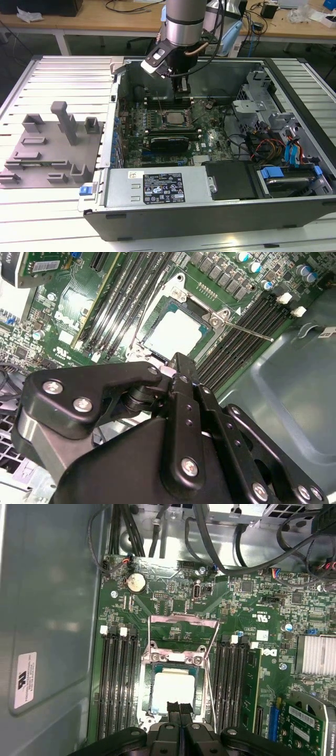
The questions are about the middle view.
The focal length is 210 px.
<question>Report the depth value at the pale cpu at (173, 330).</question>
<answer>210 mm</answer>
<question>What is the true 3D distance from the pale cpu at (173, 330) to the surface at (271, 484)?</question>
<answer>156 mm</answer>
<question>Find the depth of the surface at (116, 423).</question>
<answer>303 mm</answer>
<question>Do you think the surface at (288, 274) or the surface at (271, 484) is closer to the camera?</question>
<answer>the surface at (271, 484)</answer>
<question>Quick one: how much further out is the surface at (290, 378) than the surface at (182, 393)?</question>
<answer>83 mm</answer>
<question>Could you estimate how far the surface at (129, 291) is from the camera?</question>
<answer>197 mm</answer>
